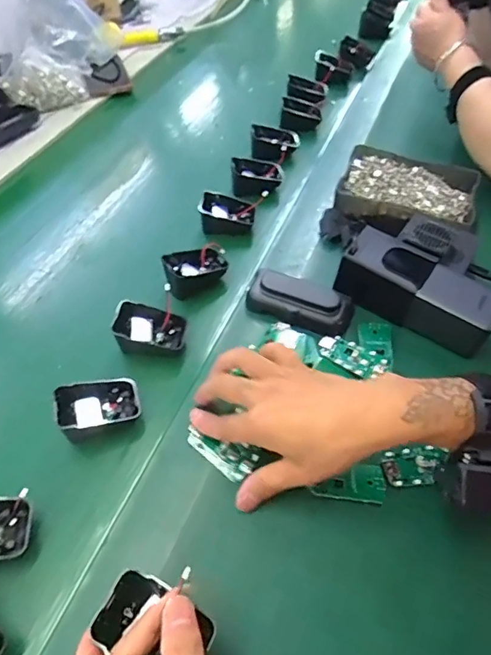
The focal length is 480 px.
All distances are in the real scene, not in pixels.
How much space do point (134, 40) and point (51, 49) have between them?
0.30 metres

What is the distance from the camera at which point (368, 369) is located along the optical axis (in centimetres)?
45.3

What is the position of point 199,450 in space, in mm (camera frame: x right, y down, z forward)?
(-39, 104, 405)

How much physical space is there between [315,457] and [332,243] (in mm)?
304

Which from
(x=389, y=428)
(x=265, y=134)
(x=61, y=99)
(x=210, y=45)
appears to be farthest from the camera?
(x=210, y=45)

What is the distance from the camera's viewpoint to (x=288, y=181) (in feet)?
2.18

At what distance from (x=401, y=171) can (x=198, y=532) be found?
495 millimetres

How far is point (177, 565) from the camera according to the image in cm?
34.6

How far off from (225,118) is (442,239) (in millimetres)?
427

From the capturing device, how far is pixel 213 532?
364 millimetres

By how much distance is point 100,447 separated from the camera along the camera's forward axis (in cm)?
42.1

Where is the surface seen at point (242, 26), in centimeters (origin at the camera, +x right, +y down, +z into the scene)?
(-0.7, -78.1, 123.2)

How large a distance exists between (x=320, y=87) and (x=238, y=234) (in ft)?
1.27

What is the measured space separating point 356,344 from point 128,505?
0.831 feet

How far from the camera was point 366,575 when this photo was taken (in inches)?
13.99

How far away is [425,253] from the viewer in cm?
48.4

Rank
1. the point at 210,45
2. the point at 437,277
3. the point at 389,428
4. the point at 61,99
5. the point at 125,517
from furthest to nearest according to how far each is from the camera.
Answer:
the point at 210,45 → the point at 61,99 → the point at 437,277 → the point at 125,517 → the point at 389,428

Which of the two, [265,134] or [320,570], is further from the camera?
[265,134]

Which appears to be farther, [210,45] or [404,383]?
[210,45]

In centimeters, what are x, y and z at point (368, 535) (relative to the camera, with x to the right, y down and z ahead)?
(9.4, 15.9, 36.8)

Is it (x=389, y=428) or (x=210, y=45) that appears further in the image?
(x=210, y=45)

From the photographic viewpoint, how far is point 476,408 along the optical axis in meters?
0.34

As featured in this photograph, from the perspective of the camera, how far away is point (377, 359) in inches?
18.09
